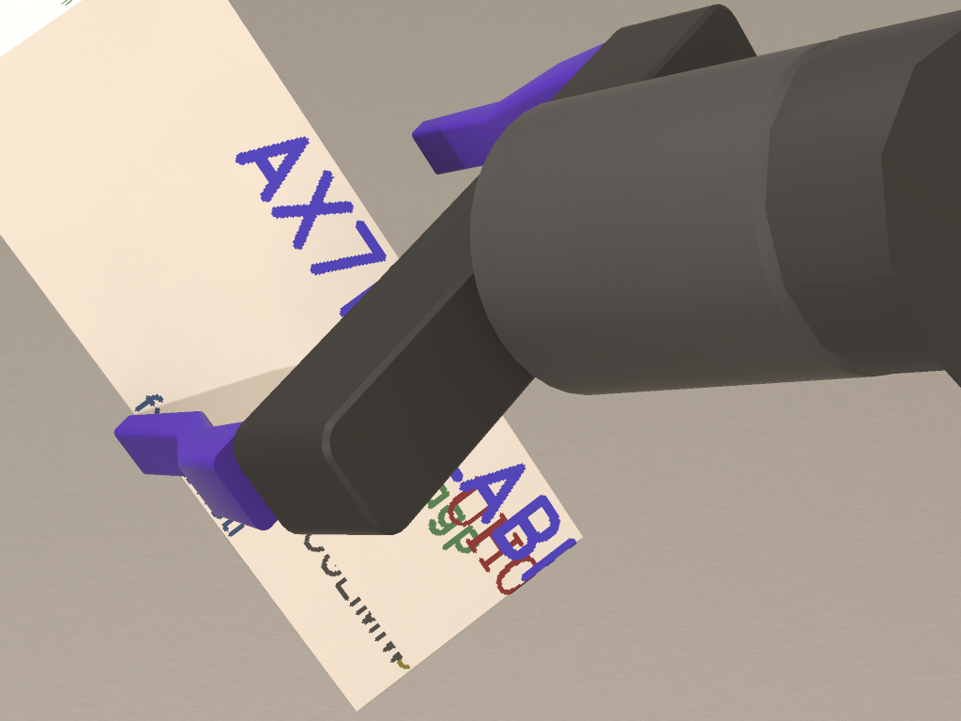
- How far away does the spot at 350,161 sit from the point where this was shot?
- In camera coordinates, the spot at 350,161 has a depth of 230.0 cm.
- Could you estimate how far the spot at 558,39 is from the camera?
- The distance from the camera to the spot at 558,39 is 250.2 cm.
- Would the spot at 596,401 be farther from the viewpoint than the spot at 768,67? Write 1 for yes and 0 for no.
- 1
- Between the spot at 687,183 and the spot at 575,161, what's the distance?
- From the spot at 687,183 to the spot at 575,161 it is 3.0 cm.
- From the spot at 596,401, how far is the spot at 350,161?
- Straight-line distance, the spot at 596,401 to the spot at 350,161: 48.5 cm.
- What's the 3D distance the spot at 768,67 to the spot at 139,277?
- The real-world distance between the spot at 768,67 and the spot at 139,277 is approximately 15.5 cm.
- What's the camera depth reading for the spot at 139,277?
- The range from the camera to the spot at 139,277 is 45.0 cm.
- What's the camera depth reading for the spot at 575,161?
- The spot at 575,161 sits 37.9 cm from the camera.
